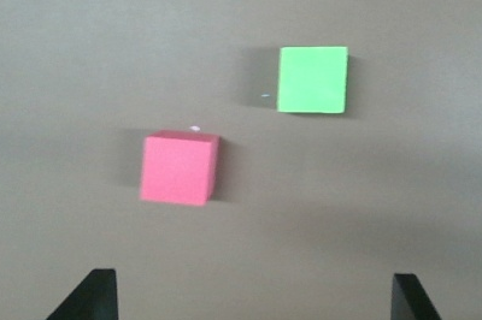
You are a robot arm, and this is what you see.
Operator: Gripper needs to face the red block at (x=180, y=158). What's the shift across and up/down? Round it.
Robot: 9 cm left, 0 cm up.
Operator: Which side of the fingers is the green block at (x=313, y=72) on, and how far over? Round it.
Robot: 4 cm right.
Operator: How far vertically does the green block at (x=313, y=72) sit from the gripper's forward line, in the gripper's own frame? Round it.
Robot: 8 cm up.
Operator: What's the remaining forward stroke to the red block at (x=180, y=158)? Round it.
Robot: About 27 cm.
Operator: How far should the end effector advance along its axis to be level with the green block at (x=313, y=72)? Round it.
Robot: About 27 cm.
